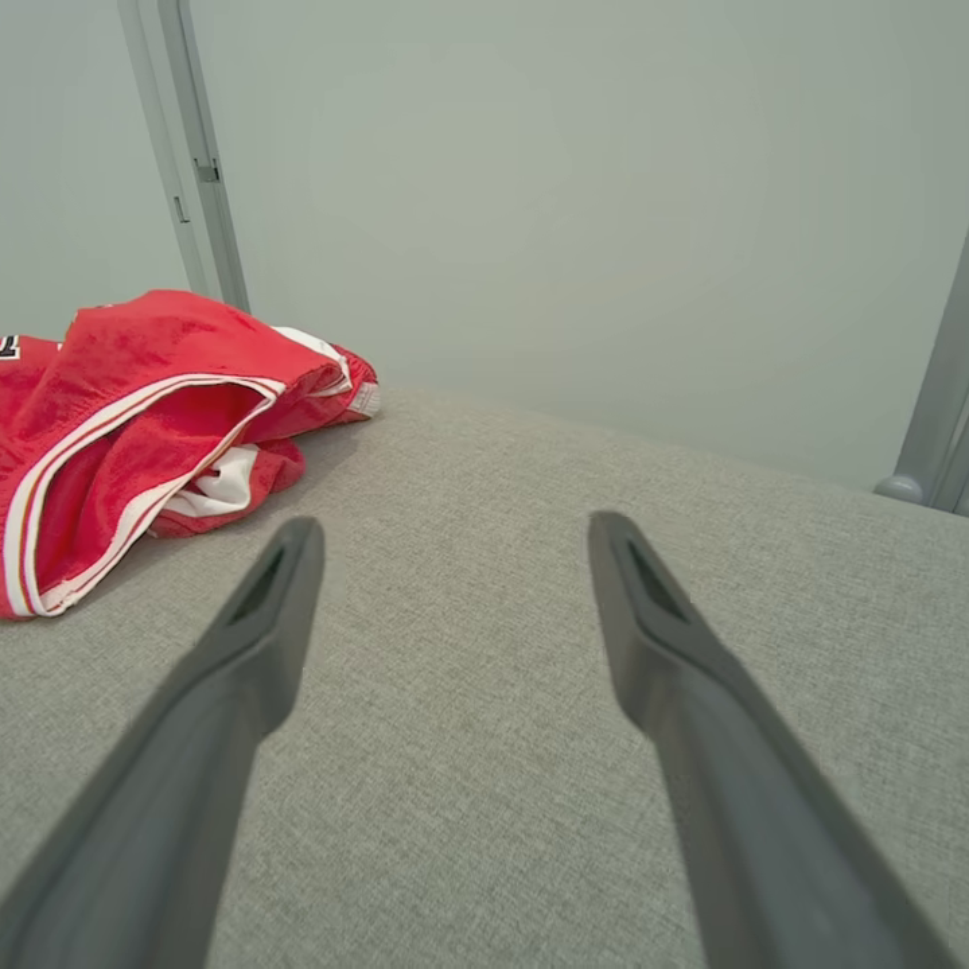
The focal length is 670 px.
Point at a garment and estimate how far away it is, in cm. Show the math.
Position in the image: (141, 415)
Edge pixels: (75, 318), (190, 533)
Apparent size = √((190 − 75)² + (533 − 318)²) = 244 px
Real size ≈ 13.9 cm
Distance = focal length × real size ÷ apparent size = 670 × 13.9 ÷ 244 = 38.2 cm
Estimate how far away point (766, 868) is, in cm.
5.9
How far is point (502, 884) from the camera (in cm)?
19.0
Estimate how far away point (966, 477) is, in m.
0.573
